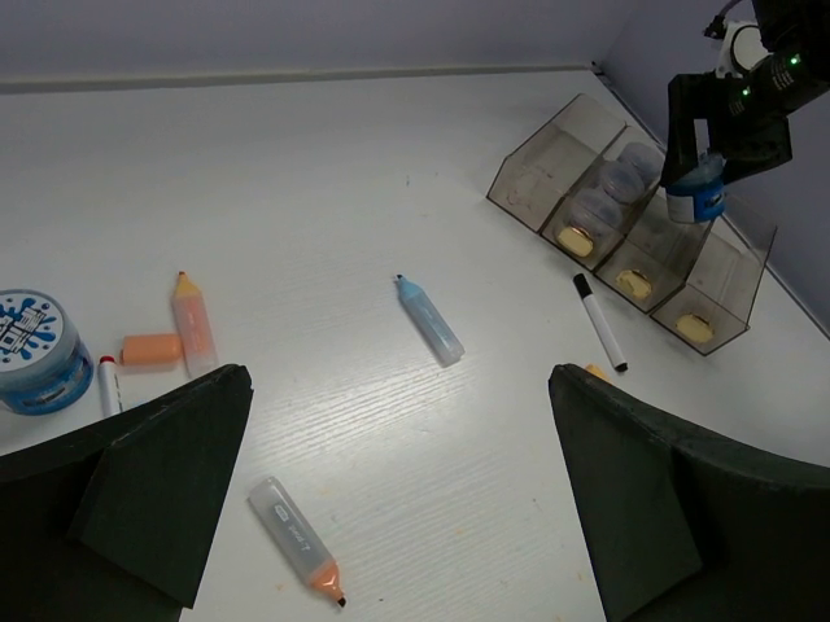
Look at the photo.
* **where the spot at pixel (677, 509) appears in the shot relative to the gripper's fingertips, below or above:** below
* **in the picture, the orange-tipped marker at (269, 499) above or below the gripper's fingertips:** below
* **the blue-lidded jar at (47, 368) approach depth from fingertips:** 9 cm
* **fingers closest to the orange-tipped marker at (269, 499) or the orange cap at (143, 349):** the orange-tipped marker
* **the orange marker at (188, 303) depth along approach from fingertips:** 19 cm
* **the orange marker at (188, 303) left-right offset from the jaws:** left: 18 cm
